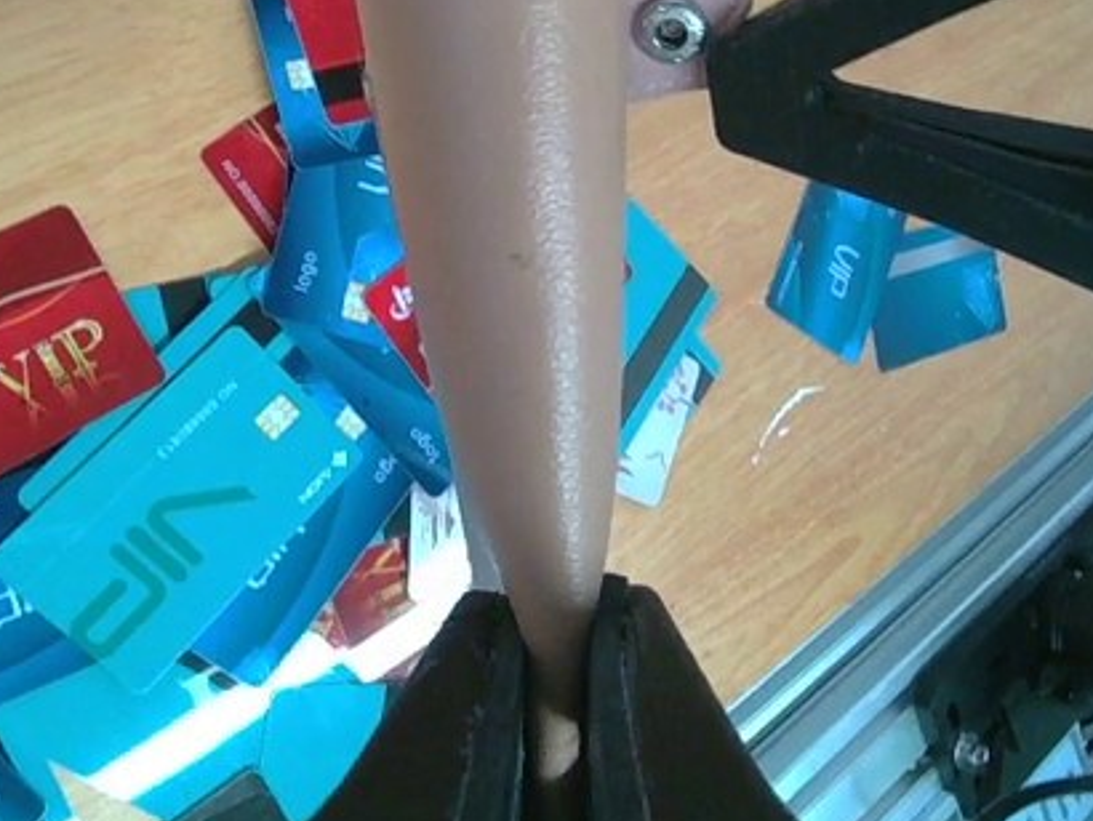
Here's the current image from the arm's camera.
Input: What is the length of the teal credit card at pixel 222,467 at its widest or tallest, whichever is longer, in centimeters? Tell me briefly.
Output: 8.5 cm, roughly.
Input: Before the grasp: does the teal credit card at pixel 222,467 fit within a 3.5 cm grip aperture? (Y/N)
Output: N
